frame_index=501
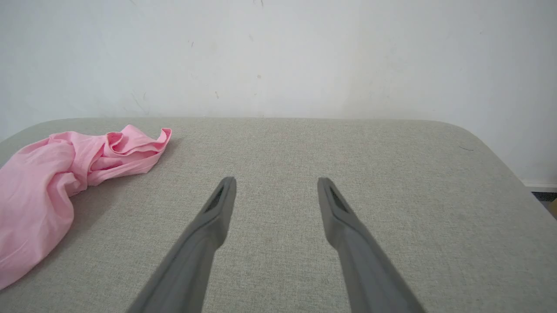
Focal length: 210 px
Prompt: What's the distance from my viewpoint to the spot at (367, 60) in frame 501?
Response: About 18.6 in

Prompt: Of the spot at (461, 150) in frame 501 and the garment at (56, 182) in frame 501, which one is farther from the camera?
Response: The spot at (461, 150) in frame 501

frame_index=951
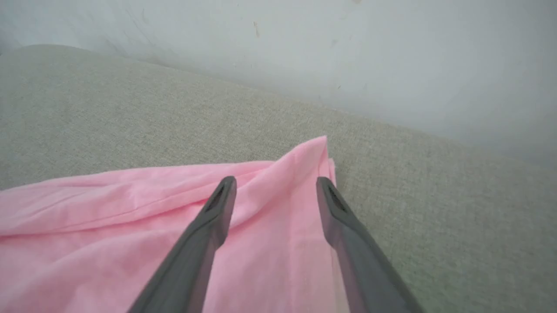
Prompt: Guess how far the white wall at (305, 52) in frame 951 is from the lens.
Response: About 10.9 in

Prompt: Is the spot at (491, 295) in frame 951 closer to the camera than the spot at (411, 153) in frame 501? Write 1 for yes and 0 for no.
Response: 1

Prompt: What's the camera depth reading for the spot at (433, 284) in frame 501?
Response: About 7.3 in

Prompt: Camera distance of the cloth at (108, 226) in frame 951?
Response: About 5.0 in

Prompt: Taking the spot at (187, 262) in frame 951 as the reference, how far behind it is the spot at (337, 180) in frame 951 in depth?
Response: About 3.2 in

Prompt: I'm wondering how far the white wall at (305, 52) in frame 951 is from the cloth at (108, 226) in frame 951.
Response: About 10.7 in

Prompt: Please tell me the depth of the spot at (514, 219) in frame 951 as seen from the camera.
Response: About 4.8 in

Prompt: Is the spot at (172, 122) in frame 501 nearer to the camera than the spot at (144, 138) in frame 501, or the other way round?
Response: The spot at (144, 138) in frame 501

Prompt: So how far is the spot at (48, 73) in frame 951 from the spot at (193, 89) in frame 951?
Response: About 9.1 in

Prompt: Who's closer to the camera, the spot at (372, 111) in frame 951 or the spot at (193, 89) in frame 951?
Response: The spot at (193, 89) in frame 951

